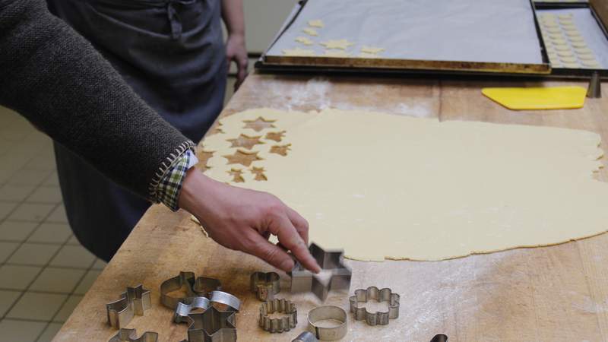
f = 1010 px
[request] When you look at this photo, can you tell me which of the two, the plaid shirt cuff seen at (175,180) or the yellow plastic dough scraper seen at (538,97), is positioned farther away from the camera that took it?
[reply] The yellow plastic dough scraper is farther.
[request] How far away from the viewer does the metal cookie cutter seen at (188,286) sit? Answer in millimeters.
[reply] It's 1314 millimeters away.
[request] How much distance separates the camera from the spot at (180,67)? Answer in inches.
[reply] 77.3 inches.
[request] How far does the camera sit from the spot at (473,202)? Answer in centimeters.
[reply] 151.2 centimeters or so.
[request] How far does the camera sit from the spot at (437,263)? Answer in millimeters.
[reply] It's about 1372 millimeters away.
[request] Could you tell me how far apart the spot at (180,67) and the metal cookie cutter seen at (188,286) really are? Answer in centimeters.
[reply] I get 74.4 centimeters.
